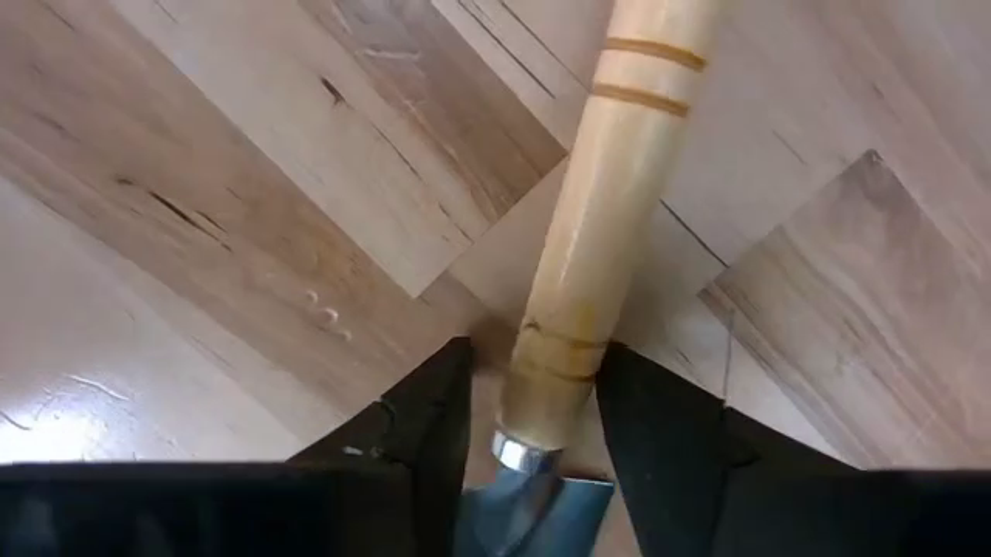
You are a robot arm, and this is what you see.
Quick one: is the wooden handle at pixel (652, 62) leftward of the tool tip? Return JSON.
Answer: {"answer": false}
